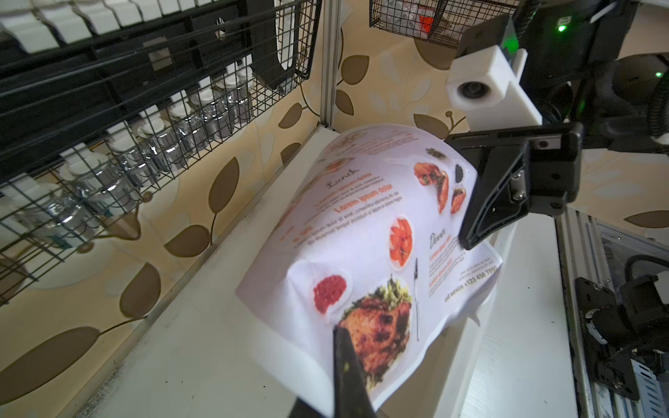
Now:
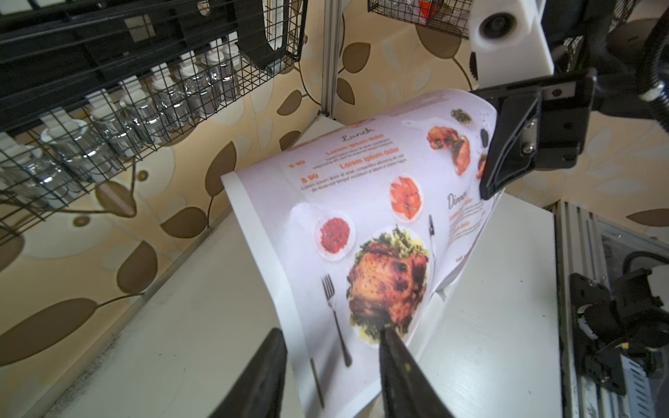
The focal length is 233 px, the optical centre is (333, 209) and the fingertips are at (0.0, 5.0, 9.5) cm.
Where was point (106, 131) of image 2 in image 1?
[124, 163]
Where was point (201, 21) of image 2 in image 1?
[218, 45]
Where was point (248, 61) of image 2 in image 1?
[262, 82]
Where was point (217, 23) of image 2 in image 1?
[233, 47]
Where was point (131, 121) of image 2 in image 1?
[149, 150]
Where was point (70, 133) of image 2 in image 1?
[93, 170]
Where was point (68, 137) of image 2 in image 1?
[89, 173]
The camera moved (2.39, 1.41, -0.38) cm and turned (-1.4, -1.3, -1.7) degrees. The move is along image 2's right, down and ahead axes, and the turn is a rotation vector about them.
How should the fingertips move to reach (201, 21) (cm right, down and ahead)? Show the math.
In image 1: (218, 45)
Lens distortion: small
With the camera's turn undone = (218, 45) rotated by (1.4, 1.3, 1.7) degrees = (228, 35)
Disparity in x = 228 - 201 = 27 px
Pixels from centre = 228 - 333 = -105 px
Depth = (focal length * move right - pixels from centre * move ahead) / disparity = (233 * 2.39 - (-105) * (-0.38)) / 27 = (556.87 - 39.9) / 27 = 516.97 / 27 = 19.1 cm
Right of the camera ≈ -10.9 cm
Down from the camera ≈ -14.4 cm
From the fingertips = (right, down, depth) - fingertips = (-10.9, -14.4, 19.1) - (0.0, 5.0, 9.5) = (-10.9, -19.4, 9.6) cm
Between the fingers? no
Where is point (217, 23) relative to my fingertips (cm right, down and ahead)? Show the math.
In image 1: (233, 47)
Lens distortion: small
With the camera's turn undone = (233, 47) rotated by (1.4, 1.3, 1.7) degrees = (242, 37)
Disparity in x = 242 - 217 = 25 px
Pixels from centre = 242 - 333 = -91 px
Depth = (focal length * move right - pixels from centre * move ahead) / disparity = (233 * 2.39 - (-91) * (-0.38)) / 25 = (556.87 - 34.58) / 25 = 522.29 / 25 = 20.9 cm
Right of the camera ≈ -10.5 cm
Down from the camera ≈ -15.6 cm
From the fingertips = (right, down, depth) - fingertips = (-10.5, -15.6, 20.9) - (0.0, 5.0, 9.5) = (-10.5, -20.6, 11.4) cm
Between the fingers? no
